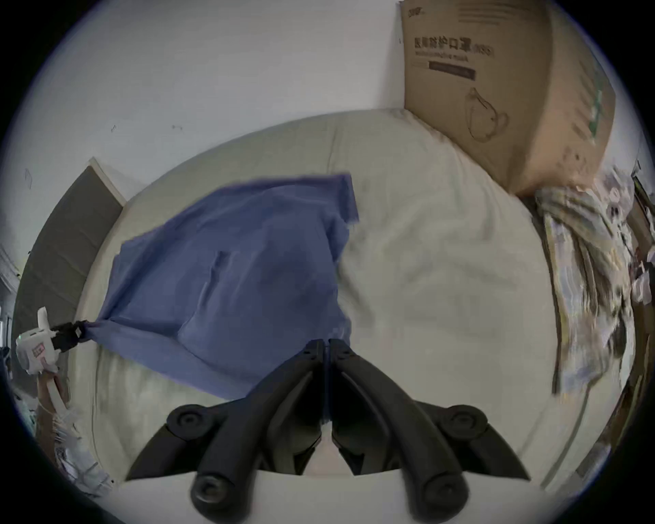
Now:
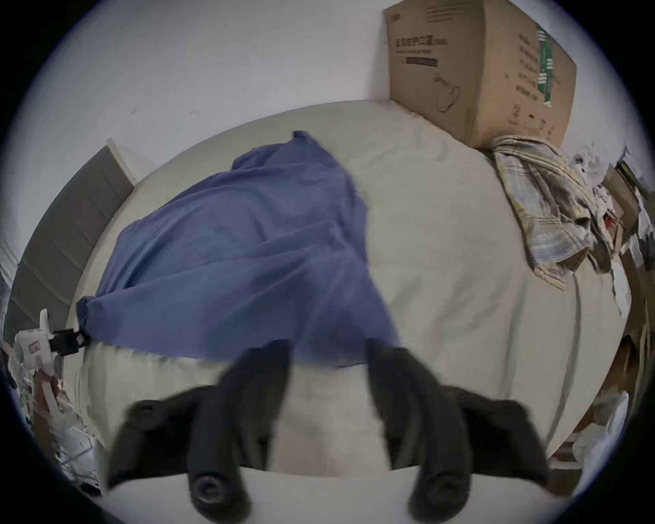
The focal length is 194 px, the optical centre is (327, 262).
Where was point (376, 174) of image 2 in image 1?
[408, 276]
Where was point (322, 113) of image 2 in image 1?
[327, 130]
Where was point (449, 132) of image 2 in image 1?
[486, 169]
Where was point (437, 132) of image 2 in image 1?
[474, 170]
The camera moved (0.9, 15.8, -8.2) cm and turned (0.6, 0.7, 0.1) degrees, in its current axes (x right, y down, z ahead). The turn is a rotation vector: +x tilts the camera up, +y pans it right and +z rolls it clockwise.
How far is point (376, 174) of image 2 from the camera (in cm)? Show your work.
Match in image 1: (408, 276)
Lens distortion: too large to triangulate
Estimated depth ≈ 28.5 cm
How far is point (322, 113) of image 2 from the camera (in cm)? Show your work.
Match in image 1: (327, 130)
Lens distortion: too large to triangulate
Estimated depth ≈ 55.9 cm
